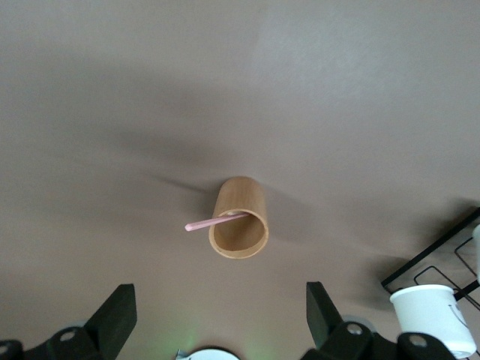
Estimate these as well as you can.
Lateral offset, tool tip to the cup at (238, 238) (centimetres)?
0.9 cm to the right
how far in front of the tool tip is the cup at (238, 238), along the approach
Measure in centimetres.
28.0 cm
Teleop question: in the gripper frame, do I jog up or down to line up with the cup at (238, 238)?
down
